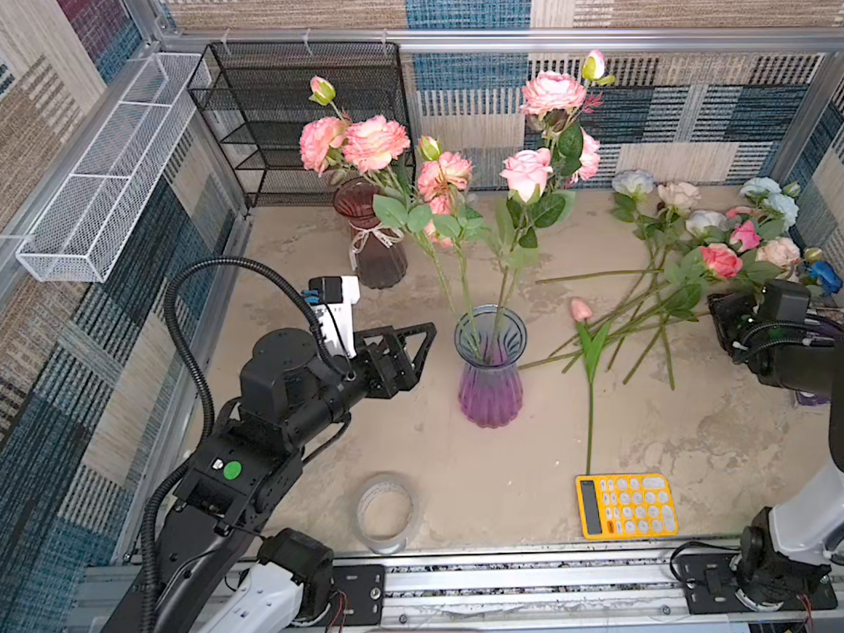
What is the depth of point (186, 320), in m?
1.040
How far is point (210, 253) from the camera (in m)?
1.138
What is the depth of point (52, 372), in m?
0.719
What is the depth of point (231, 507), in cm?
46.2
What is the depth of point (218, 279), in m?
1.152
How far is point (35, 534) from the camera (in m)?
0.683
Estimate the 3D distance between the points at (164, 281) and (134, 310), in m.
0.095
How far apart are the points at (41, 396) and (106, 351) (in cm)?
12.0
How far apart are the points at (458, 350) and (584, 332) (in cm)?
32.3
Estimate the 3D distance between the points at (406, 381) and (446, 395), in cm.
33.9
